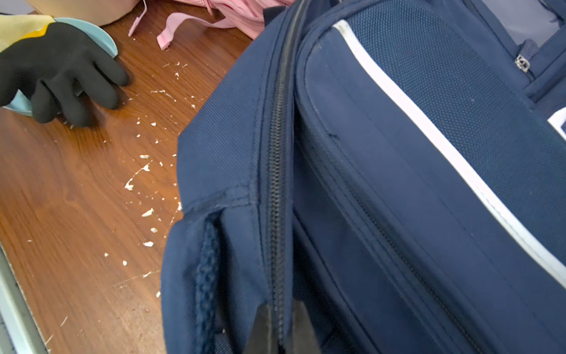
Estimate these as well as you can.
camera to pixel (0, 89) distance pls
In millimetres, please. It's roughly 253 millimetres from the lens.
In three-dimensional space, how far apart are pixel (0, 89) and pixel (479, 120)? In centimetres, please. Around 43.7 centimetres.
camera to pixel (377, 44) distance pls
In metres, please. Estimated at 0.152 metres.
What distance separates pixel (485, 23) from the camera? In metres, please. I'd say 0.226 metres.
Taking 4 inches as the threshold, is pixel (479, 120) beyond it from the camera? yes
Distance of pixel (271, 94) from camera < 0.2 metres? yes
